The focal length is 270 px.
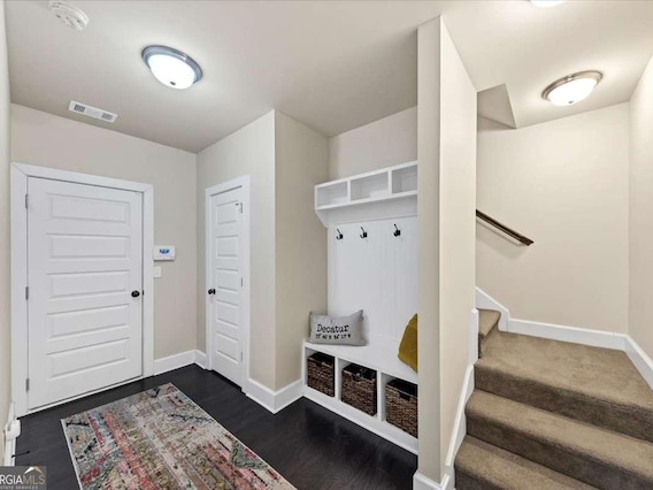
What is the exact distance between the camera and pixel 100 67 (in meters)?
1.92

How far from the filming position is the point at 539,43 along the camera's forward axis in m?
1.53

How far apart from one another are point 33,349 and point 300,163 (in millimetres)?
2828

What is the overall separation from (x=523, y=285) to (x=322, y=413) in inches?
88.2

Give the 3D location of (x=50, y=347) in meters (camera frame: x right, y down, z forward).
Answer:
(-2.45, 0.92, 2.60)

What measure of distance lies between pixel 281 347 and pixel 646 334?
8.84ft

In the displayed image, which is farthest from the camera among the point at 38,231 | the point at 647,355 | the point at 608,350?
the point at 38,231

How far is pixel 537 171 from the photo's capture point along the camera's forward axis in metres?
2.50

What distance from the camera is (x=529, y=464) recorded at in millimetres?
1484

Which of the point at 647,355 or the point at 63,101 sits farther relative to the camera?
the point at 63,101

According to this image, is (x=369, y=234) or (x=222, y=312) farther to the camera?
(x=222, y=312)

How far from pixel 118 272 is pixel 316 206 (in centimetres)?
215

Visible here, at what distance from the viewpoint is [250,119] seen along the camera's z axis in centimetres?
262

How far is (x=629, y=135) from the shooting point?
2096mm

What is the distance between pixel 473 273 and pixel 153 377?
338cm

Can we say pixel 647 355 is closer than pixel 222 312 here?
Yes

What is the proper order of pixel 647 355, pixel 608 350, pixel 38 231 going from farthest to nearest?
pixel 38 231
pixel 608 350
pixel 647 355

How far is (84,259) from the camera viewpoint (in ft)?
9.06

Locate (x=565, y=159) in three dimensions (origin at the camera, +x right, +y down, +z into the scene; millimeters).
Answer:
(2189, -784, 2379)

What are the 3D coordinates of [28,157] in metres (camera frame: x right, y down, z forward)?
(-2.55, -0.76, 2.52)

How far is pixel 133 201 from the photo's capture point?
3067 millimetres

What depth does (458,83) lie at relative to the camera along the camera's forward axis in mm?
1670

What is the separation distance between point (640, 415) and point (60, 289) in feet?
14.3
